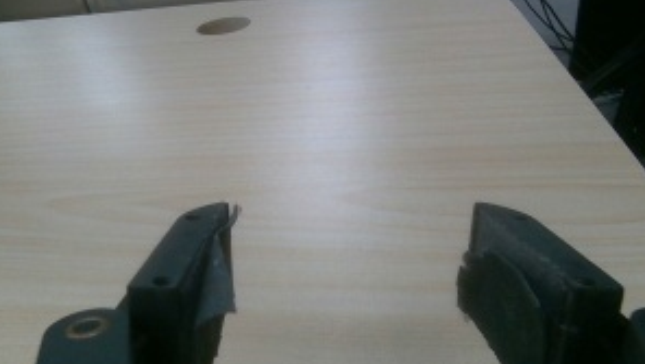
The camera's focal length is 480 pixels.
The depth at pixel (615, 334) is 7 centimetres.
Pixel (192, 260) lies at roughly 8 centimetres from the camera.
Pixel (430, 155) appears at a camera distance of 24 centimetres.
The distance from the camera to pixel (447, 155) comes out to 24 centimetres.
Seen from the camera, of pixel (517, 314) and pixel (14, 195) the further one is pixel (14, 195).
The direct distance between pixel (430, 155) and pixel (192, 260) works out to 18 centimetres.
The picture puts pixel (129, 131) at a depth of 29 centimetres.
Pixel (14, 195) and pixel (447, 155) are 23 centimetres apart.
